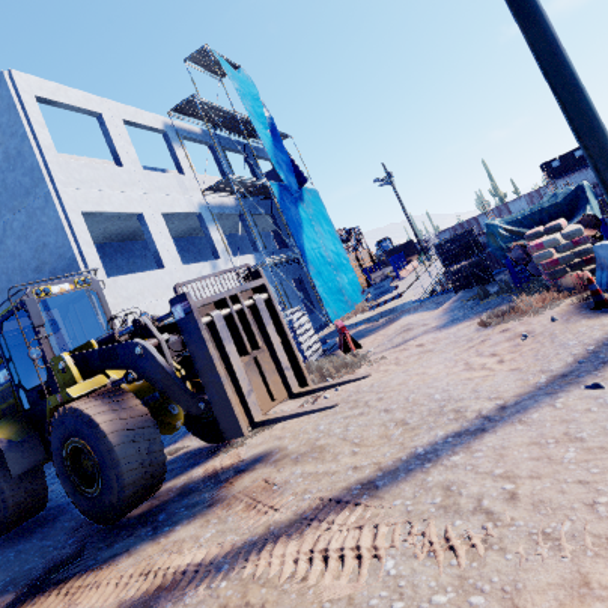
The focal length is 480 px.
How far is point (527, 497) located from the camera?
3.95 metres

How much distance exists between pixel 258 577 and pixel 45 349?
6659mm

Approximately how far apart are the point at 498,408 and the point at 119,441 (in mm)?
5080

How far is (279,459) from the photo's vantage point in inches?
289

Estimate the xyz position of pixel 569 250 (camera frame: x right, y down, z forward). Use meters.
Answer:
(5.16, -1.09, 9.73)

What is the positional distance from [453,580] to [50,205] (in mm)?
13907

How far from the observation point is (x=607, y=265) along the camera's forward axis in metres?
8.40

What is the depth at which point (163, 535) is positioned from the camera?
633cm

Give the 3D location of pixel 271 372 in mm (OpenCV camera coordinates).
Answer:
(-550, 1067, 7869)

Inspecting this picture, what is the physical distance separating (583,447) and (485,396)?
206 cm

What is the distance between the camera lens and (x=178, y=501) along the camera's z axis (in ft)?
24.3

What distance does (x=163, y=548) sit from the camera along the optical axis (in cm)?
590

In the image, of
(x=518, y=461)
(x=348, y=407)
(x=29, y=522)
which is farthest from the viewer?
(x=29, y=522)

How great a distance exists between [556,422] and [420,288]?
781 inches

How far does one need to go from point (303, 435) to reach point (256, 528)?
2740mm

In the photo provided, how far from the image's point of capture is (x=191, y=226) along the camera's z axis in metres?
24.2

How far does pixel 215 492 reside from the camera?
7059mm

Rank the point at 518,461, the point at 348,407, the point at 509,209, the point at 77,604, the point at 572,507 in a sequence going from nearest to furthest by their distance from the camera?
the point at 572,507
the point at 518,461
the point at 77,604
the point at 348,407
the point at 509,209

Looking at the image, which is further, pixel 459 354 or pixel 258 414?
pixel 459 354

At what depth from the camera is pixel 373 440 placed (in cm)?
685

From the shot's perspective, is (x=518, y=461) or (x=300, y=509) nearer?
(x=518, y=461)

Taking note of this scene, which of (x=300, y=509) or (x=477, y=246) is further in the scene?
(x=477, y=246)

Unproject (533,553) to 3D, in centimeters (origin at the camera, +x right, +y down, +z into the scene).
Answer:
(144, 156, 335)
